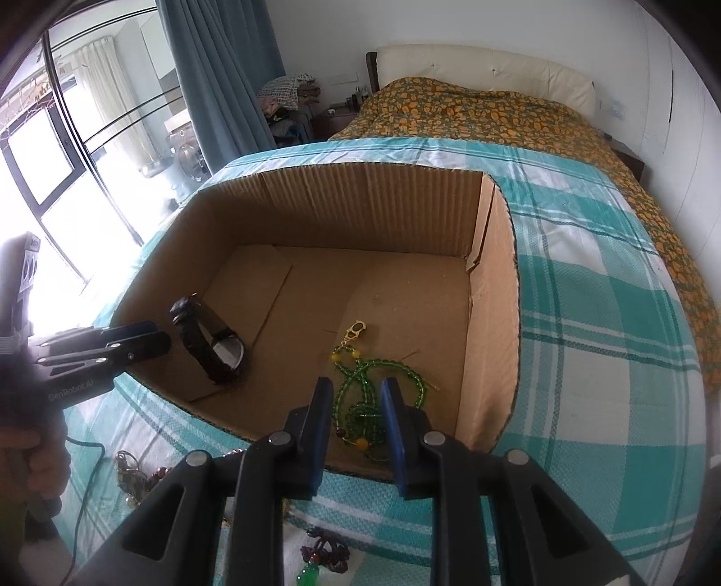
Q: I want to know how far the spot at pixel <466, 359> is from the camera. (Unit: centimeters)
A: around 18.5cm
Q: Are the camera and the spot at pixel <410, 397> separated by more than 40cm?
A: no
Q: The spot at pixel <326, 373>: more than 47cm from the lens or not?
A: no
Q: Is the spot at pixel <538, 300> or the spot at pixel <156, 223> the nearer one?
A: the spot at pixel <538, 300>
